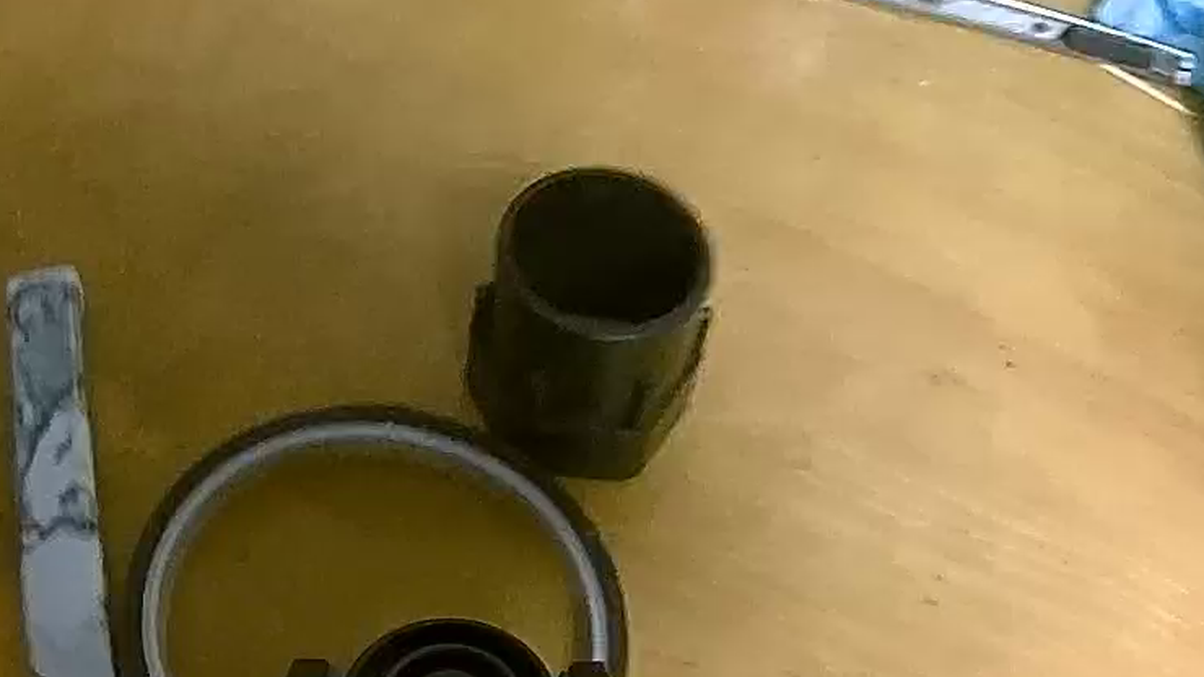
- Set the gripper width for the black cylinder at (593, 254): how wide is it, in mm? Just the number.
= 41
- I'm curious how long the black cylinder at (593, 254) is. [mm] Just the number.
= 58
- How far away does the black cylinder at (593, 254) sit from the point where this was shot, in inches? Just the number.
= 8.8
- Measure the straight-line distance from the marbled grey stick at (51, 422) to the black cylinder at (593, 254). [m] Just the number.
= 0.109
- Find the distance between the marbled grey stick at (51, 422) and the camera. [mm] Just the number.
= 229
